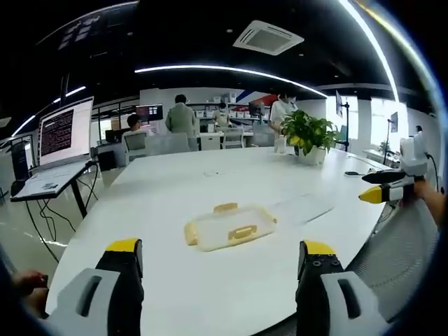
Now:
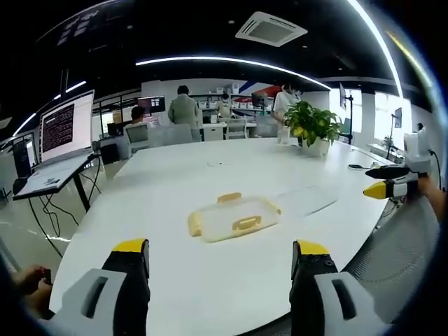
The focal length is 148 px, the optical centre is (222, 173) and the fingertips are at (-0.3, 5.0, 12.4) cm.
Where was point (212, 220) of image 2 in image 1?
[208, 230]
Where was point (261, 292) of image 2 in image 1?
[257, 299]
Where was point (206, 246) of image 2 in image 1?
[202, 254]
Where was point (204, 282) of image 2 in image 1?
[200, 290]
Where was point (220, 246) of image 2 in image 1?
[217, 254]
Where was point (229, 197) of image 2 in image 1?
[226, 207]
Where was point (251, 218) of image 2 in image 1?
[247, 228]
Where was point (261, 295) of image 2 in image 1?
[257, 302]
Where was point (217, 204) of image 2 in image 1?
[213, 213]
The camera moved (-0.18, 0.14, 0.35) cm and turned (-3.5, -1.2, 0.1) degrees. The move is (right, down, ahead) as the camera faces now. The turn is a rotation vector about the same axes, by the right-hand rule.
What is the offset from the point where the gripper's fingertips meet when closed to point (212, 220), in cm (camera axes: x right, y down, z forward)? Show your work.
In image 1: (208, 230)
Lens distortion: small
Without the rotation = (208, 230) rotated by (3.5, 1.2, -0.1) degrees = (211, 220)
Shift in x = 211 − 212 = -1 px, too small to triangulate
Depth ≈ 30.5 cm
Right of the camera ≈ -2.0 cm
Down from the camera ≈ 10.1 cm
From the fingertips = (right, down, depth) − fingertips = (-2.0, 10.1, 30.5) − (-0.3, 5.0, 12.4) = (-1.7, 5.1, 18.1) cm
Between the fingers? no
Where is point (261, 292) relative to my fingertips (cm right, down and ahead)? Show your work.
In image 1: (257, 299)
Lens distortion: too large to triangulate
Depth ≈ 15.0 cm
Right of the camera ≈ 5.4 cm
Down from the camera ≈ 16.4 cm
From the fingertips = (right, down, depth) − fingertips = (5.4, 16.4, 15.0) − (-0.3, 5.0, 12.4) = (5.7, 11.4, 2.6) cm
Between the fingers? no
